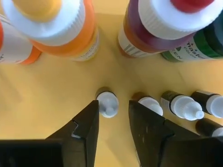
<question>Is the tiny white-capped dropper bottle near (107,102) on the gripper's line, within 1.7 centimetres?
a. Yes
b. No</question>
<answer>a</answer>
